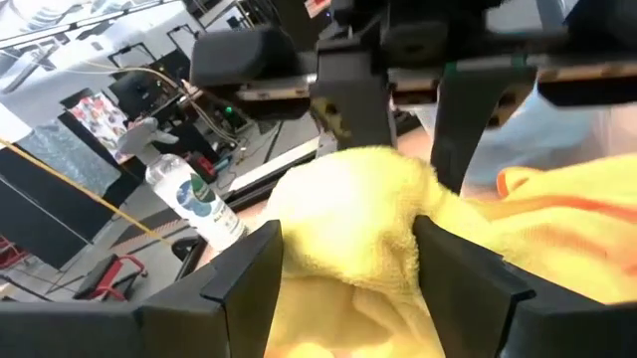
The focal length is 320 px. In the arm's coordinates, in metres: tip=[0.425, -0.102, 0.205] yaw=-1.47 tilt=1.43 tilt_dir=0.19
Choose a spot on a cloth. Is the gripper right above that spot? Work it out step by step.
Cloth: pixel (348, 200)
Going straight down, the gripper lands at: (350, 238)
Gap right in the image ≈ 0.006 m
Gap up in the image ≈ 0.003 m
Image right, in the arm's axes = (cos(yaw), sin(yaw)) = (cos(-1.47), sin(-1.47)) = (0.101, -0.995)
Image up, in the arm's axes = (-sin(yaw), cos(yaw)) = (0.995, 0.101)
Move = gap right × image right + gap up × image up = 0.006 × (0.101, -0.995) + 0.003 × (0.995, 0.101) = (0.004, -0.006) m
Goal = tip + move = (0.425, -0.102) + (0.004, -0.006) = (0.429, -0.108) m
Length of the move = √(0.004² + (-0.006)²) = 0.007 m
Lined up (within 0.02 m)? 0.007 < 0.02, so yes
